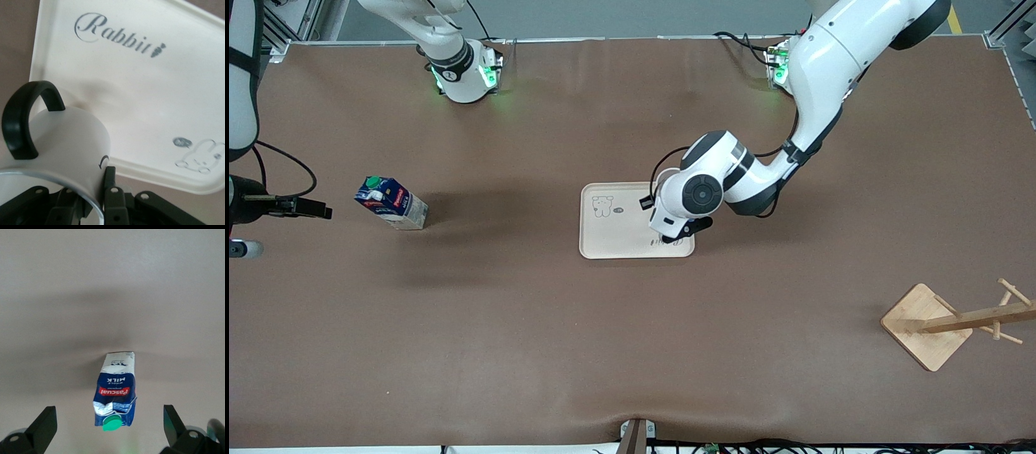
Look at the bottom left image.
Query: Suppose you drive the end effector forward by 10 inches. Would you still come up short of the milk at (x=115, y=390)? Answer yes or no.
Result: no
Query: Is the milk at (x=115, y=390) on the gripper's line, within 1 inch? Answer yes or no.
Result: no
